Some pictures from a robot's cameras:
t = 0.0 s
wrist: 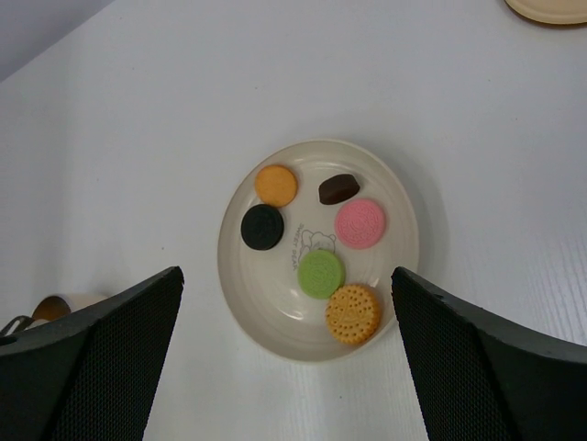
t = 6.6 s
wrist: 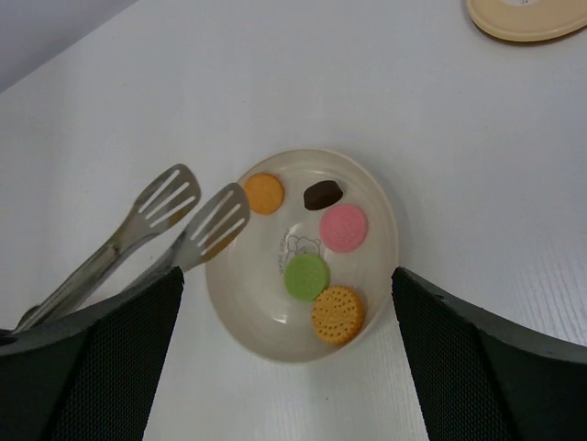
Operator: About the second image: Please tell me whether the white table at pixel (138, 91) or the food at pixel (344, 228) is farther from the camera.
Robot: The white table.
